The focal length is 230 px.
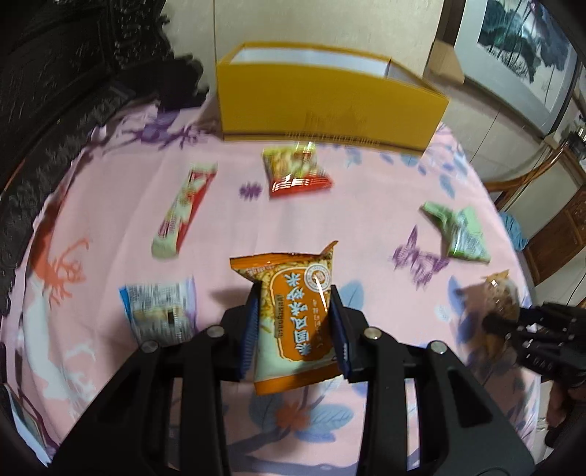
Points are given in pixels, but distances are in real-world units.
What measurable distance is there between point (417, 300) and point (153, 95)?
0.551 m

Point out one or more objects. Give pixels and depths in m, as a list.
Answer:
- blue packet [158,310]: 0.143 m
- open yellow box [330,107]: 0.256 m
- long red bar [183,211]: 0.206 m
- orange snack packet [293,314]: 0.094 m

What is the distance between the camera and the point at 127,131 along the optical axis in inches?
12.37

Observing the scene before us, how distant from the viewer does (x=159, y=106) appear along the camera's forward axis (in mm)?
362

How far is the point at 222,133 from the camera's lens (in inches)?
11.31

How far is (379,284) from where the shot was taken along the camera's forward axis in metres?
0.193

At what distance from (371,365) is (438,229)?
24.1 cm

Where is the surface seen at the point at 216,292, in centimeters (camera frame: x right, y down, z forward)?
(-6.4, 5.0, 17.8)

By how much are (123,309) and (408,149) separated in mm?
430

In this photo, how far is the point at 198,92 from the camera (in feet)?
1.149

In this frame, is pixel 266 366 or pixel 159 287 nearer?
pixel 266 366

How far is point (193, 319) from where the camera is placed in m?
0.155

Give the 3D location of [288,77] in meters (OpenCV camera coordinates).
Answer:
(-0.005, -0.184, 0.221)

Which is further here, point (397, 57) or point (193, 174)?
point (397, 57)

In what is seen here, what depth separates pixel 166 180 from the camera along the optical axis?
247mm

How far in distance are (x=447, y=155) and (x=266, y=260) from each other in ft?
1.406

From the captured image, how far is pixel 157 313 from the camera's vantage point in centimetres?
14.1

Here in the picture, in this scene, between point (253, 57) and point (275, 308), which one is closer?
point (275, 308)
